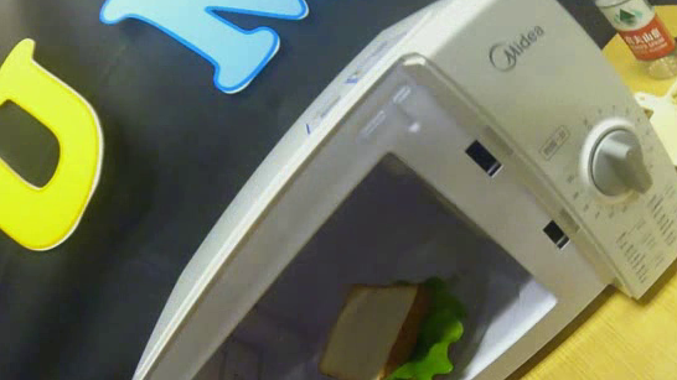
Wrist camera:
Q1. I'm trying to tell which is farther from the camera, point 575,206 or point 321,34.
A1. Point 321,34 is further.

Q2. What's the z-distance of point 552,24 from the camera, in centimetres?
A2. 14.6 cm or so.

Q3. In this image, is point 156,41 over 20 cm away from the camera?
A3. Yes

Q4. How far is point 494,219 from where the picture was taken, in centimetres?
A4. The camera is 20.0 cm from point 494,219.

